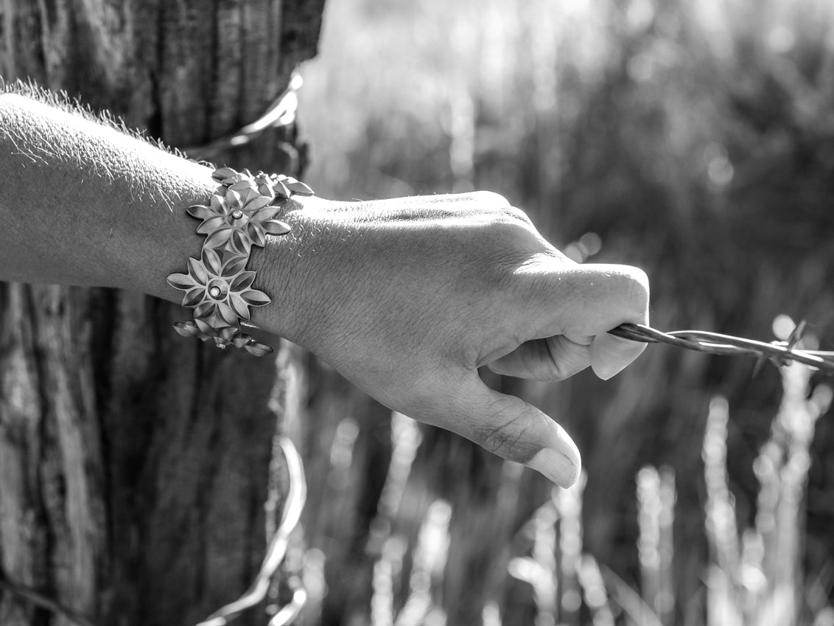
farther from viewpoint pixel (393, 338) vs pixel (122, 80): Pixel (122, 80).
farther from viewpoint the silver flower bracelet at (231, 255) vs pixel (67, 29): Pixel (67, 29).
sensor-to-pixel (251, 276) distance: 22.1 inches.
